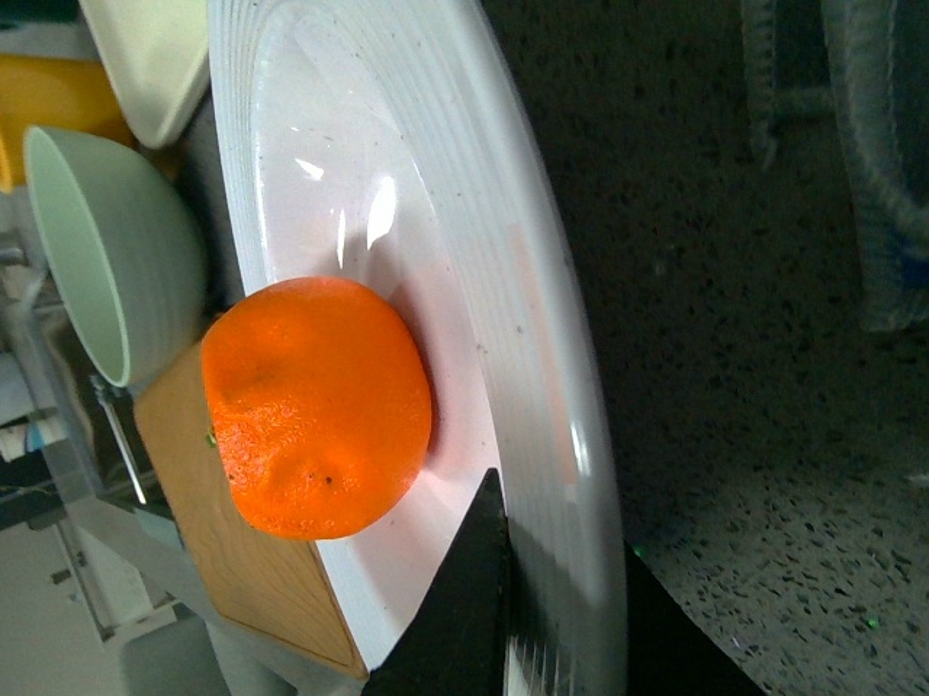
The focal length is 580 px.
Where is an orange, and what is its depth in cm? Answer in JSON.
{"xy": [317, 384], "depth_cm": 14.0}
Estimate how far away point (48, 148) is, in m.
0.293
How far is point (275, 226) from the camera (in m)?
0.206
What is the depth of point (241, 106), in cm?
18.1
